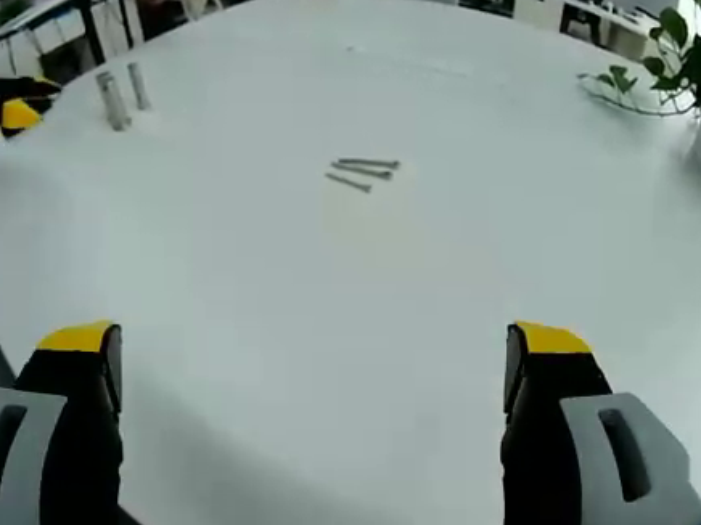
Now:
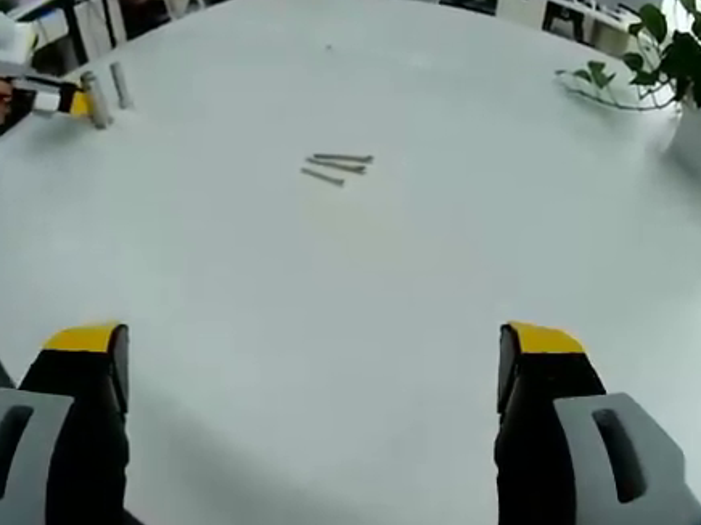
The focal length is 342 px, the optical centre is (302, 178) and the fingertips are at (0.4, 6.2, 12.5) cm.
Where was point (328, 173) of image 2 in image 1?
[353, 178]
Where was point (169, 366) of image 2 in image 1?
[176, 367]
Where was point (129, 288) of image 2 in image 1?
[142, 290]
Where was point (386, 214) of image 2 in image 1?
[411, 221]
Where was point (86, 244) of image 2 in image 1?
[100, 246]
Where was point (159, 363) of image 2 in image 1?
[167, 364]
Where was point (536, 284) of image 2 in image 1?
[550, 288]
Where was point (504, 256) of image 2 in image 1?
[522, 261]
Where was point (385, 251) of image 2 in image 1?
[409, 259]
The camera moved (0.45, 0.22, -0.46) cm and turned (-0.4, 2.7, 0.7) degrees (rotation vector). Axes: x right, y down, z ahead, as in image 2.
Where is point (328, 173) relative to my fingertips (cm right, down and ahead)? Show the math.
In image 1: (353, 178)
Lens distortion: small
With the camera's turn undone = (353, 178) rotated by (0.4, -2.7, -0.7) degrees = (337, 175)
Parallax in x = 337 - 328 = 9 px, too small to triangulate
Depth ≈ 28.8 cm
Right of the camera = (x - centre x) · depth / focal length = (328 - 302) · 28.8 / 342 = 2.2 cm
Down from the camera = (y - centre y) · depth / focal length = (173 - 178) · 28.8 / 342 = -0.4 cm
From the fingertips = (right, down, depth) - fingertips = (2.2, -0.4, 28.8) - (0.4, 6.2, 12.5) = (1.8, -6.6, 16.3) cm
Would the fingertips close on that exact spot? no
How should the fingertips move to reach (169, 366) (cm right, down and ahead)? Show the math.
In image 1: (176, 367)
Lens distortion: too large to triangulate
Depth ≈ 16.2 cm
Right of the camera ≈ -7.6 cm
Down from the camera ≈ 10.7 cm
From the fingertips = (right, down, depth) - fingertips = (-7.6, 10.7, 16.2) - (0.4, 6.2, 12.5) = (-8.0, 4.5, 3.7) cm
Would the fingertips close on that exact spot? no
